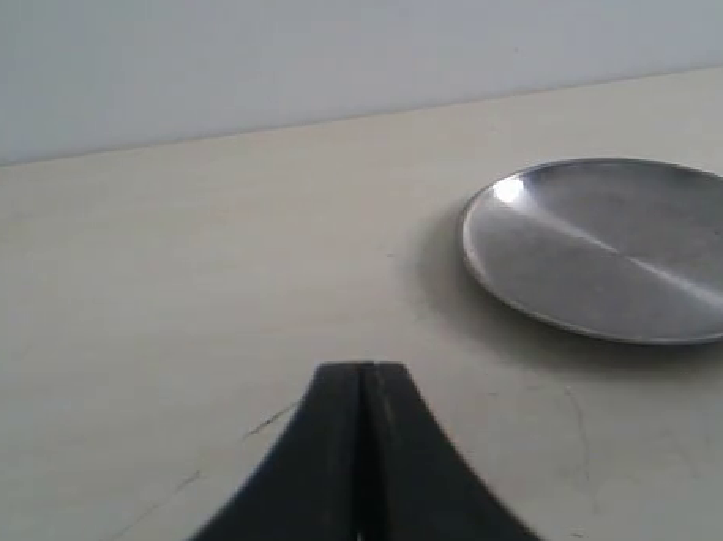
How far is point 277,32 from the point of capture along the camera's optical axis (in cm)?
63.1

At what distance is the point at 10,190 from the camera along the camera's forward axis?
62.4 cm

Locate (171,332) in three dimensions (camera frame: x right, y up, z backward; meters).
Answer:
(-0.110, -0.035, -0.452)

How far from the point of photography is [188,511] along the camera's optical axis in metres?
0.35

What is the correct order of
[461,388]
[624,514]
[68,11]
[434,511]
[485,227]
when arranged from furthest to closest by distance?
[68,11] → [485,227] → [461,388] → [624,514] → [434,511]

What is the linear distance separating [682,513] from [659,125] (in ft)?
1.26

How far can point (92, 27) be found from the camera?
1.992 ft

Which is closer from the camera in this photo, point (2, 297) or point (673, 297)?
point (673, 297)

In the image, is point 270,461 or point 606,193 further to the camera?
point 606,193

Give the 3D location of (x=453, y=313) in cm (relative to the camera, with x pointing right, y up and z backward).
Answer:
(5.2, -2.4, -44.3)

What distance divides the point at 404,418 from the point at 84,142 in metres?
0.63

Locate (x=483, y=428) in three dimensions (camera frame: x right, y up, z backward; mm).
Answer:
(57, -73, -370)

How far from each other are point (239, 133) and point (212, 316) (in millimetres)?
264

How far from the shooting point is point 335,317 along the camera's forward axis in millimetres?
450

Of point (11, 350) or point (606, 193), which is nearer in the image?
point (11, 350)

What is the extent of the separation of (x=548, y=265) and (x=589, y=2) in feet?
1.01

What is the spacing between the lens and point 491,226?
0.49 metres

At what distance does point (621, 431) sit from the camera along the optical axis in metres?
0.36

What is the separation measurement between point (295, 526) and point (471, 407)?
31.6 cm

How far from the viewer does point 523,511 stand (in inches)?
13.07

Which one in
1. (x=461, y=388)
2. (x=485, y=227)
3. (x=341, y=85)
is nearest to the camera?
(x=461, y=388)

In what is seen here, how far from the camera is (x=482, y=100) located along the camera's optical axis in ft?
2.28

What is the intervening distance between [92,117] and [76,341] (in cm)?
26.9
